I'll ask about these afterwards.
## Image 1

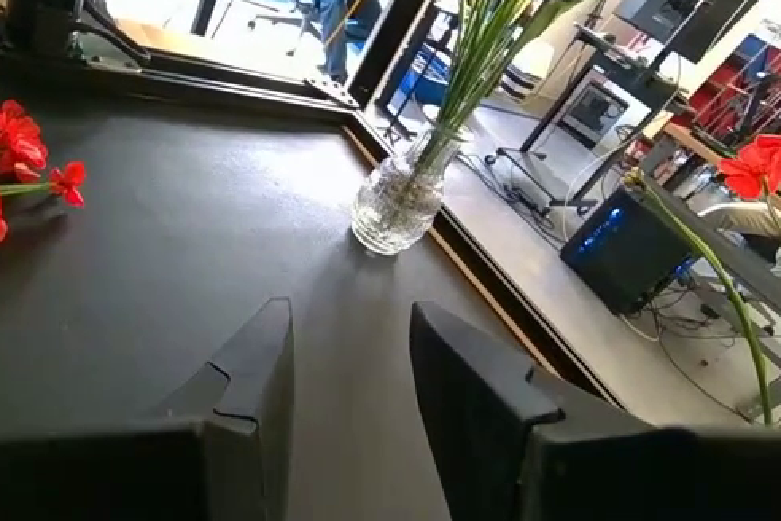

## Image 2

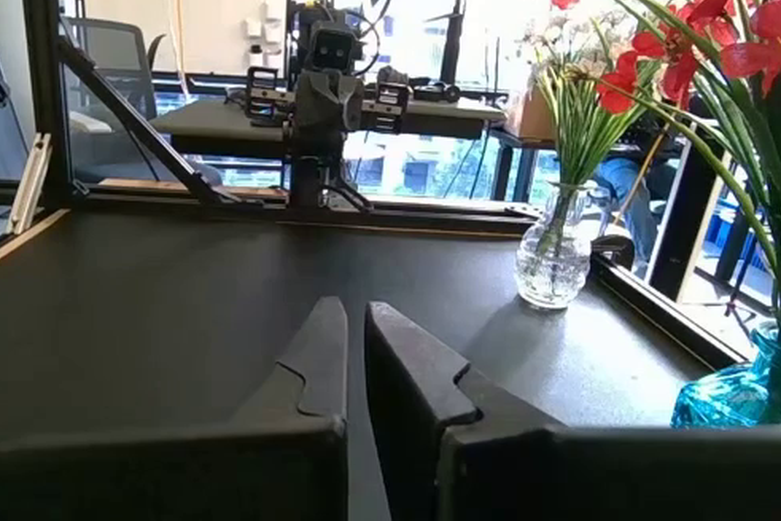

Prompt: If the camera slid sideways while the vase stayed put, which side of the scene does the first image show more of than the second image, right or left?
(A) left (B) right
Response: B

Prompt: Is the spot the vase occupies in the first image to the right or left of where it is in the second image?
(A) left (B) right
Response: A

